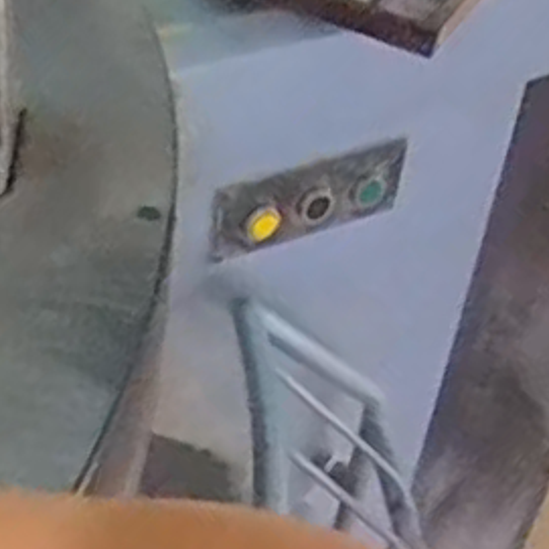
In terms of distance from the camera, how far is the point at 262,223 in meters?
0.813

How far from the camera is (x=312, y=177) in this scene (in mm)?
821

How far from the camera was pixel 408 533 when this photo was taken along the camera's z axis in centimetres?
90.8

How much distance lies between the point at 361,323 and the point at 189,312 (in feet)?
0.715

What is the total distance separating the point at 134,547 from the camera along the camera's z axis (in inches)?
13.25

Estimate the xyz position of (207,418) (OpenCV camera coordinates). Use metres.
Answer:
(-0.054, 0.117, 0.948)

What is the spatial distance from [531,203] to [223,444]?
1.189 feet

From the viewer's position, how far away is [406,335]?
1.066 m

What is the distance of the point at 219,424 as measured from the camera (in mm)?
952

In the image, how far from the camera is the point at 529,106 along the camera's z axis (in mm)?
966

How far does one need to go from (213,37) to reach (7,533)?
0.465 meters

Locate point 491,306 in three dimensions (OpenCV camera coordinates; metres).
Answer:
(0.212, 0.032, 1.150)

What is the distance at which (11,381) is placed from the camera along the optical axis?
18.31 inches

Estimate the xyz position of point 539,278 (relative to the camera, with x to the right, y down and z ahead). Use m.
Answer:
(0.259, 0.004, 1.147)

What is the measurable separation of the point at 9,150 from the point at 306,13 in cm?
24.6

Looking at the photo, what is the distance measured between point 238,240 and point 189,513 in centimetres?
47.6

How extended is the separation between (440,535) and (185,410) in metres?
0.466

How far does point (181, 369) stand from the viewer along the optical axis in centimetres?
91.4
